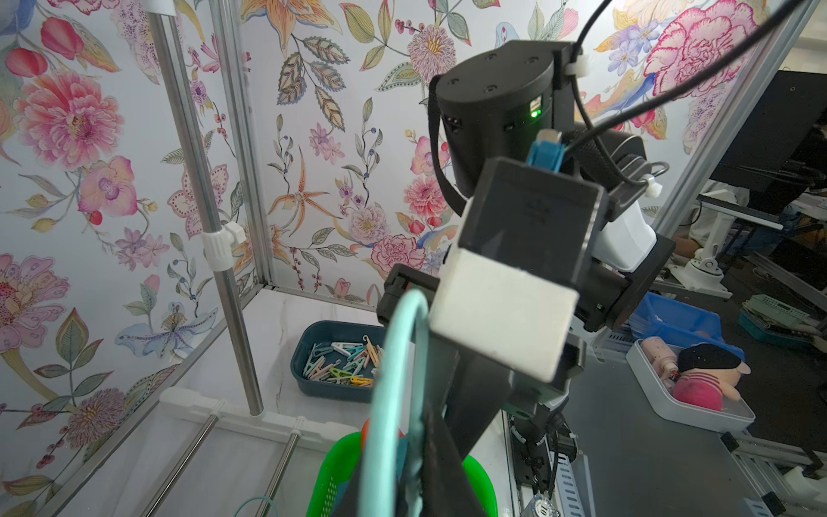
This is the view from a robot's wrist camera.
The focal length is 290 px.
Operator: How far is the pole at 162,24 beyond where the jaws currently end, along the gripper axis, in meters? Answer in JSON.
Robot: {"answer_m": 0.240}
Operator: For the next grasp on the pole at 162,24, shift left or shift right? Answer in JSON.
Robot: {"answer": "left"}
